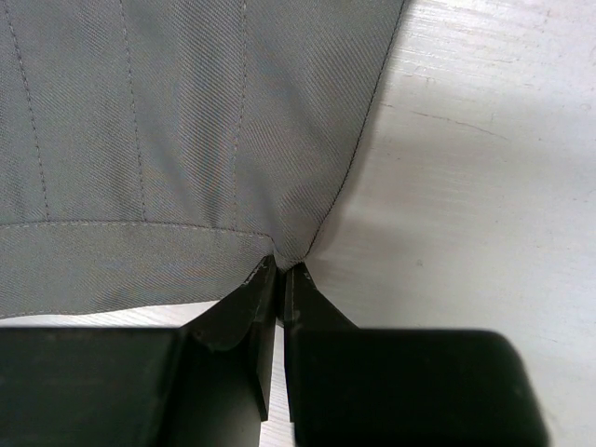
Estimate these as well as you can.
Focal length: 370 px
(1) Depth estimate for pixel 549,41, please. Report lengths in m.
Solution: around 0.10 meters
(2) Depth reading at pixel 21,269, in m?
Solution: around 0.17 meters
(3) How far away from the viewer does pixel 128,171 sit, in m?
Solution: around 0.15 meters
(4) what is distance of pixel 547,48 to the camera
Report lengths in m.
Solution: around 0.10 meters
